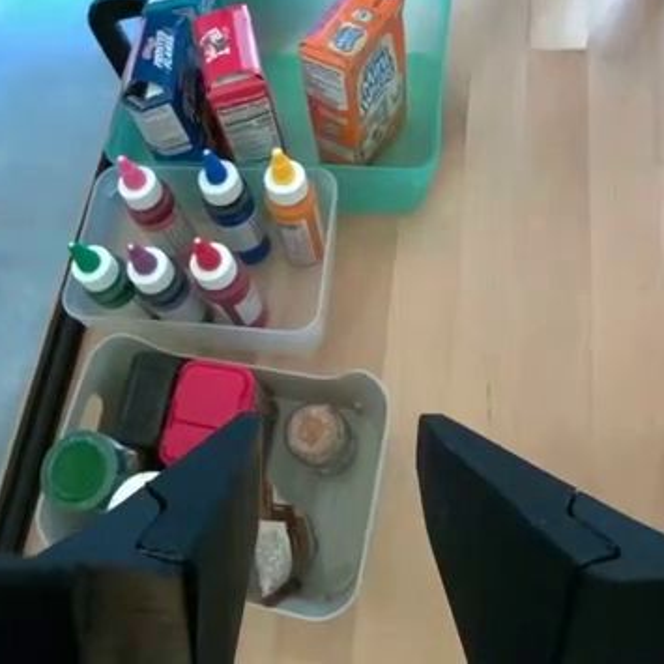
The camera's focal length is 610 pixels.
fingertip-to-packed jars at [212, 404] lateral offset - Left 52 millimetres
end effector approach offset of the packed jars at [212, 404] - 227 millimetres
